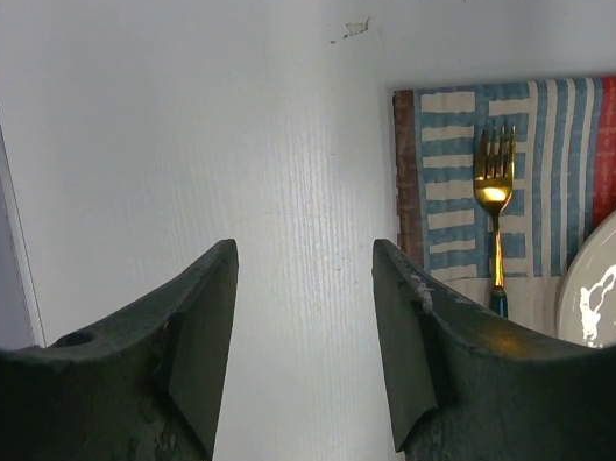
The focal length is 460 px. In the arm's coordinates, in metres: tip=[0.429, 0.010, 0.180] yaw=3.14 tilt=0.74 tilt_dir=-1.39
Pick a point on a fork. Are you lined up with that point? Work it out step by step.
Fork: at (493, 163)
Going straight down, the gripper lands at: (345, 181)
Gap right in the picture ≈ 0.093 m
Gap up in the picture ≈ 0.012 m
Picture right, in the arm's axes = (cos(yaw), sin(yaw)) = (cos(3.14), sin(3.14)) = (-1.000, 0.002)
Picture up, in the arm's axes = (-sin(yaw), cos(yaw)) = (-0.002, -1.000)
Move = gap right × picture right + gap up × picture up = 0.093 × (-1.000, 0.002) + 0.012 × (-0.002, -1.000) = (-0.093, -0.012) m
New position = tip + move = (0.429, 0.010) + (-0.093, -0.012) = (0.336, -0.002) m
Length of the move = √((-0.093)² + (-0.012)²) = 0.094 m
Lined up (within 0.02 m)? 0.094 ≥ 0.02, so no
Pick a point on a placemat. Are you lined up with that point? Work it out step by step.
Placemat: at (596, 136)
Going straight down, the gripper lands at: (345, 181)
Gap right in the picture ≈ 0.153 m
Gap up in the picture ≈ 0.029 m
Picture right, in the arm's axes = (cos(yaw), sin(yaw)) = (cos(3.14), sin(3.14)) = (-1.000, 0.002)
Picture up, in the arm's axes = (-sin(yaw), cos(yaw)) = (-0.002, -1.000)
Move = gap right × picture right + gap up × picture up = 0.153 × (-1.000, 0.002) + 0.029 × (-0.002, -1.000) = (-0.153, -0.029) m
New position = tip + move = (0.429, 0.010) + (-0.153, -0.029) = (0.276, -0.019) m
Length of the move = √((-0.153)² + (-0.029)²) = 0.156 m
Lined up (within 0.02 m)? 0.156 ≥ 0.02, so no
